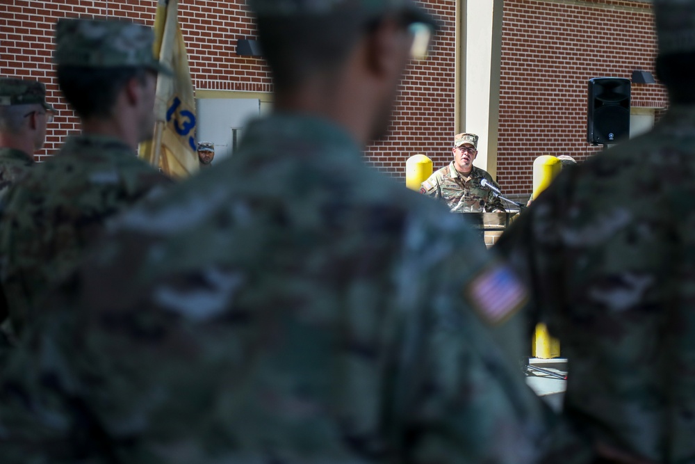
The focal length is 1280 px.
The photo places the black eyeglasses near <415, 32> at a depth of 3.1 metres.
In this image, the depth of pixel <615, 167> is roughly 3.5 metres.
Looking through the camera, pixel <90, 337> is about 3.0 metres away.
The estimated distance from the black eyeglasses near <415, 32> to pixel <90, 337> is 1.1 metres.
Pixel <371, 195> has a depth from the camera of 3.0 metres.
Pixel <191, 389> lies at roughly 3.0 metres from the camera.
